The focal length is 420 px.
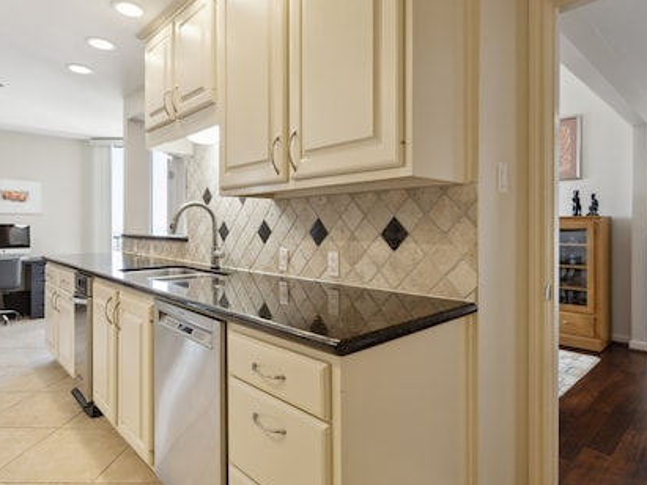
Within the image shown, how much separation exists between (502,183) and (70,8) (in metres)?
2.51

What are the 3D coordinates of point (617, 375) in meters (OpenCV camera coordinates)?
(2.35, 1.06, 3.24)

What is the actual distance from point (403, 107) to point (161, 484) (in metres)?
1.88

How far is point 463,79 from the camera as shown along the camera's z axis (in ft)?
4.47

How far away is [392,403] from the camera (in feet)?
3.70

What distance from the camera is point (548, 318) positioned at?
154 centimetres

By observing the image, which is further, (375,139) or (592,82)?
(592,82)

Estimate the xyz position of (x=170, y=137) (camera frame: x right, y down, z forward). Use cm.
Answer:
(-86, -60, 246)

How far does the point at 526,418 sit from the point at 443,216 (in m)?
0.85

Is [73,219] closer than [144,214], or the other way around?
[144,214]

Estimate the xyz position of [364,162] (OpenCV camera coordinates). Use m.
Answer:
(0.13, -0.25, 1.29)

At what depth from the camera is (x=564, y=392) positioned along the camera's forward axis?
2.91 metres

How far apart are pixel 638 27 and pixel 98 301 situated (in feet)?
11.2

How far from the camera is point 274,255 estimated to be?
2.29 meters

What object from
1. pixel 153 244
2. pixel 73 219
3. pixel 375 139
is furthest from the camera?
pixel 73 219

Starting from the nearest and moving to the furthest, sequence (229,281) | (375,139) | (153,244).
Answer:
1. (375,139)
2. (229,281)
3. (153,244)

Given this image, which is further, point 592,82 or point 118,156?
point 118,156

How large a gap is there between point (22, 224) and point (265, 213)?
16.0 ft

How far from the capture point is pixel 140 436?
192 centimetres

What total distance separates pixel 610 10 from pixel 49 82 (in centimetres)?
415

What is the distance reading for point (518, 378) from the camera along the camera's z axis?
1.59m

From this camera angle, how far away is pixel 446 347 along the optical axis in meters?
1.30

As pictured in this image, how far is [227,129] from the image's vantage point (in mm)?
1890
